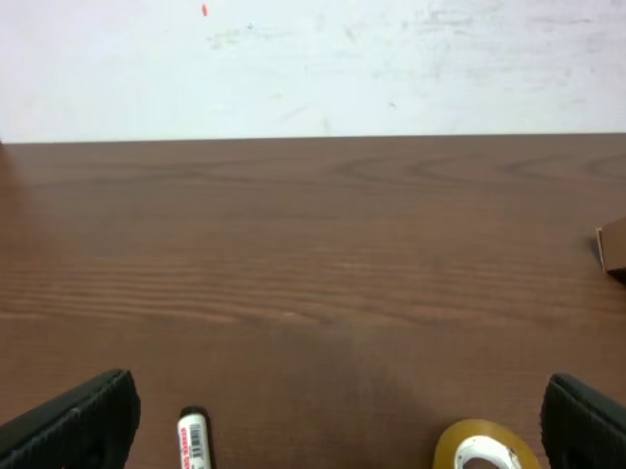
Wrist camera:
(1) Does nudging the tape roll at pixel column 476, row 440 on its right side, as the camera sees it, move it farther or closer, relative to the white marker at pixel column 196, row 448?
Solution: closer
(2) If someone wants to set a spoon beside the white marker at pixel column 196, row 448 on the same side as the gripper, which side, right or left, in the camera's view should they use?
Solution: right
(3) Which answer, left or right, is the true side of the gripper where the tape roll at pixel column 476, row 440 sits in the camera view?
Solution: right
